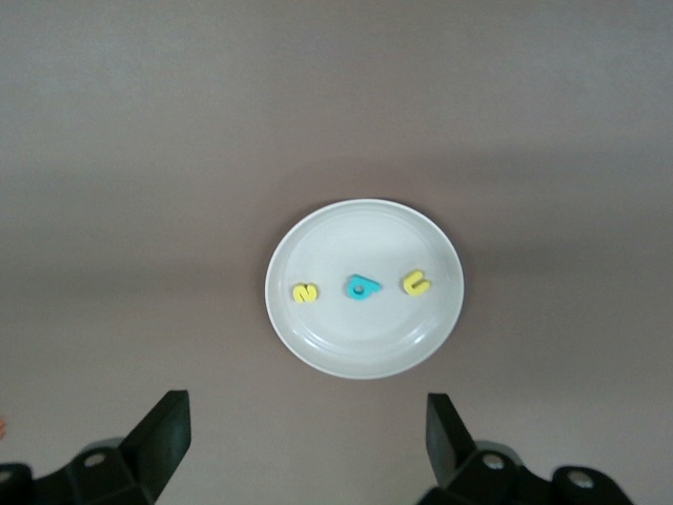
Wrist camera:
- From the camera, how far is the beige plate at (363, 348)? Answer in millimeters. A rough figure will do.
- ~446 mm
- What's the range from the camera to the surface at (627, 185)? Answer in millimeters. A rough figure will do.
- ~389 mm
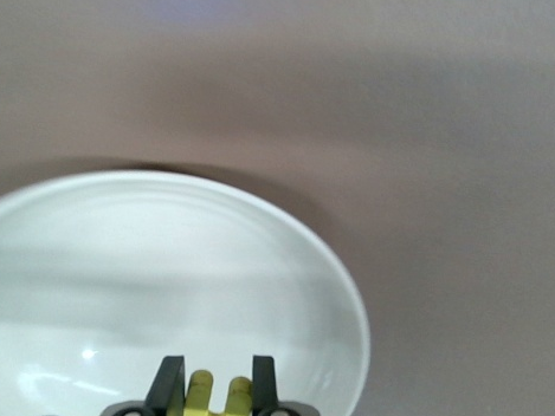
- From the camera, how far is the surface at (511, 333)? Answer in millimeters. A rough figure will do.
- ~251 mm
- What's the range from the camera to the beige plate at (107, 275)? Answer in millimeters. A rough figure will do.
- ~192 mm
